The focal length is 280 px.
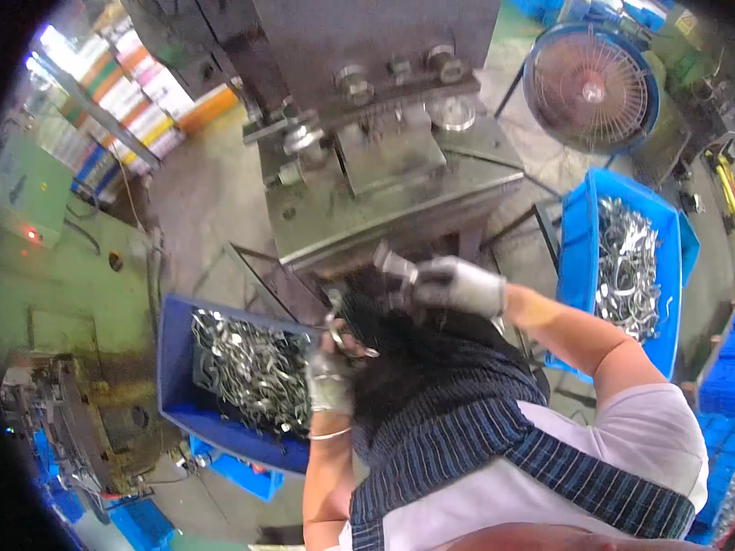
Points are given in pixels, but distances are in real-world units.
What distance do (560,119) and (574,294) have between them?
23.55 inches

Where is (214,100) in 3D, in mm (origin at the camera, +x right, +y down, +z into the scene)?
(-1025, -1077, 1352)

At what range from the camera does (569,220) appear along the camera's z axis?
570 millimetres

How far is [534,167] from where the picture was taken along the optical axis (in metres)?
1.109

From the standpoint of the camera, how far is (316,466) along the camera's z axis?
321 mm

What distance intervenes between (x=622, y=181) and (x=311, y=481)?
882 millimetres

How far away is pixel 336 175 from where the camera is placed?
0.420 meters

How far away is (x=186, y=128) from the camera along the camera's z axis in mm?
1276

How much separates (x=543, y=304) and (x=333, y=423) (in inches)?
11.83

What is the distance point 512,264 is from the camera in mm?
1131

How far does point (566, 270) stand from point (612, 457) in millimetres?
553

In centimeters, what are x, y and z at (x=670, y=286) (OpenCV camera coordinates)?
(71.6, 3.4, 37.9)

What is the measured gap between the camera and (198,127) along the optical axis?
4.304 feet

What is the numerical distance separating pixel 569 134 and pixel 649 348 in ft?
2.337

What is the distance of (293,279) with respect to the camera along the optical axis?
1.304 metres

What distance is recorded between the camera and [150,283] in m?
1.218

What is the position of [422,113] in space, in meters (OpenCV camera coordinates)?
(0.075, -0.242, 0.367)
